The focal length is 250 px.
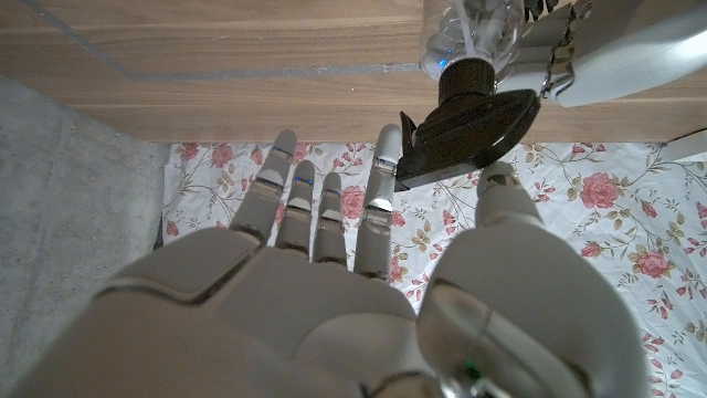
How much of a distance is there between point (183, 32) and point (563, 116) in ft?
2.132

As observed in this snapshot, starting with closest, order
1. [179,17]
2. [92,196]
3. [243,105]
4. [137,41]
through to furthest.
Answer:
[179,17] → [137,41] → [243,105] → [92,196]

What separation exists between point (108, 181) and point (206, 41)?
1.577ft

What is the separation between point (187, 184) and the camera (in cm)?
65.6

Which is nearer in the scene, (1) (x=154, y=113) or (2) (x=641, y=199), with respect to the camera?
(1) (x=154, y=113)

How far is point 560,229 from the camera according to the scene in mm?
578

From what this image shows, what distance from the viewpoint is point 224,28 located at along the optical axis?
307 mm

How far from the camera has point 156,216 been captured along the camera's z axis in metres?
0.695

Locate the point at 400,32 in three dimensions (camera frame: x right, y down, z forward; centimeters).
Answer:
(5.3, -20.2, 30.7)

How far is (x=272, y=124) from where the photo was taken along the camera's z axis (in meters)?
0.544

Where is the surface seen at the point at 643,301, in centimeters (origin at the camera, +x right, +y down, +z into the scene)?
(63.2, 19.1, 54.5)

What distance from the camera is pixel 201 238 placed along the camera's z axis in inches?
2.77

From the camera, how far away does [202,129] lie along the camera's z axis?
1.901ft

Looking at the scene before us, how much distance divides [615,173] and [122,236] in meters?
1.207

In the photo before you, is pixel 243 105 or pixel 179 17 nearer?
pixel 179 17

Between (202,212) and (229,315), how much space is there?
0.701m

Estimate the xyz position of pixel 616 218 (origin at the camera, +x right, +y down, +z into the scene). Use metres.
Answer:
(0.600, 0.022, 0.570)

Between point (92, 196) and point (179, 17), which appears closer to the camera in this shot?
point (179, 17)

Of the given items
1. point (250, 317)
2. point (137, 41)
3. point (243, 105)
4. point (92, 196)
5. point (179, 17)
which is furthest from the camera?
point (92, 196)

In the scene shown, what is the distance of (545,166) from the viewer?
1.955 ft

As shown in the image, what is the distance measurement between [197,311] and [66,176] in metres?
0.722

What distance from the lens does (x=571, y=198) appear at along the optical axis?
583 mm

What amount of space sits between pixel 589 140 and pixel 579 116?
0.150 m
